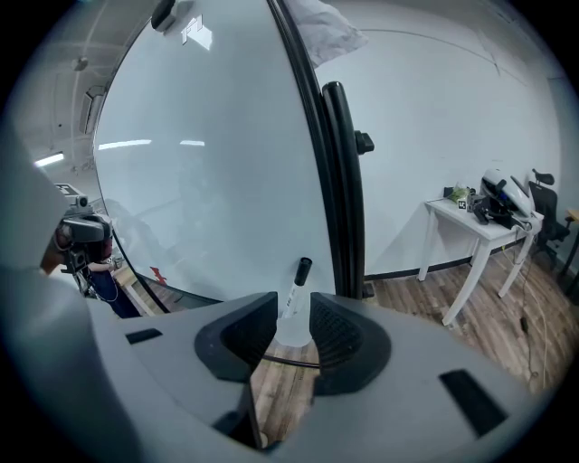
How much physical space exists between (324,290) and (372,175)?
3.095ft

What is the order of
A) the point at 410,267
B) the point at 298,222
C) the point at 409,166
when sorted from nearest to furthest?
the point at 298,222 → the point at 409,166 → the point at 410,267

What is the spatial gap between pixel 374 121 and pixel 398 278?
1.35 metres

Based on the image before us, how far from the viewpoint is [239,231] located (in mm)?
195

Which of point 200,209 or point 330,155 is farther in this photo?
point 200,209

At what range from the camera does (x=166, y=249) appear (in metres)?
0.28

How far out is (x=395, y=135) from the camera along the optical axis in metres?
0.68

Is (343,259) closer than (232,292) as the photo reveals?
Yes

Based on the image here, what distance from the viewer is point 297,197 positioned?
15.4 centimetres

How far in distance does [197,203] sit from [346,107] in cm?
23.1

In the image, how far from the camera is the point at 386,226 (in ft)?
3.14

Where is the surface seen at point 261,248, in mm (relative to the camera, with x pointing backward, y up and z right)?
(-197, -29, -44)

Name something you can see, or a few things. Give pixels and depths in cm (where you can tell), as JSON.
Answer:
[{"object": "marker", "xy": [294, 285], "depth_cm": 18.3}, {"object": "clear cup", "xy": [289, 330]}]

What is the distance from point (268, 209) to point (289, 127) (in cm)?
9.7

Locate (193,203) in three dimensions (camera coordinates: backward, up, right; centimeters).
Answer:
(-19.4, 4.2, -16.2)

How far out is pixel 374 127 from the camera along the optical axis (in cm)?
70.5

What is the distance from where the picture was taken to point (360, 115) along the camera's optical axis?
0.69m

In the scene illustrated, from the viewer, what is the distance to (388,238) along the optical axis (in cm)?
98.9
